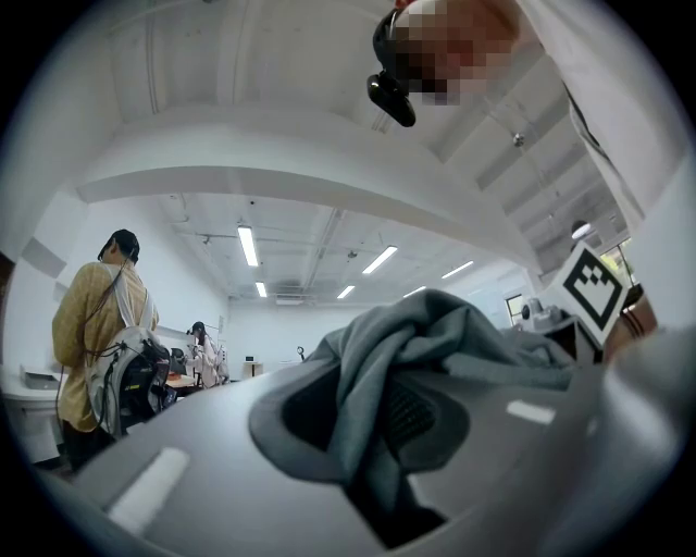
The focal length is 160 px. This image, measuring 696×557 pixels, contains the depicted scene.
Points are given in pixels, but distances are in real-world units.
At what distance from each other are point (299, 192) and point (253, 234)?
2767 millimetres

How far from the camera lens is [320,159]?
1.132 meters

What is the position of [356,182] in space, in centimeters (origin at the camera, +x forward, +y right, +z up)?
(118.2, 1.7, 75.3)

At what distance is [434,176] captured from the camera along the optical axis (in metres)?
1.947

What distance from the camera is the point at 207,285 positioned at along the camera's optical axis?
3.742 metres

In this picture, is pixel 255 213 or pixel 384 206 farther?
pixel 255 213

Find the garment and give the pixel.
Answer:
(446,338)

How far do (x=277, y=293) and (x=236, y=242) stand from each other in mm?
2980

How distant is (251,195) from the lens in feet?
3.414

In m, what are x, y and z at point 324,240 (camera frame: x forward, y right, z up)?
(3.843, -0.702, 0.890)

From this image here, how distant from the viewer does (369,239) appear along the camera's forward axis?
446.3 cm

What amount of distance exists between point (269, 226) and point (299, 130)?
7.619 feet

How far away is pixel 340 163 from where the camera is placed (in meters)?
1.206

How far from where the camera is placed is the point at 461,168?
2692mm

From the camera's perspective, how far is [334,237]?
13.332 ft

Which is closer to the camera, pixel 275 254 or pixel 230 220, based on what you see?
pixel 230 220

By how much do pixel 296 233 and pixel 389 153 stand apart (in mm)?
2560

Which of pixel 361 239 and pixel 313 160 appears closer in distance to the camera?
pixel 313 160
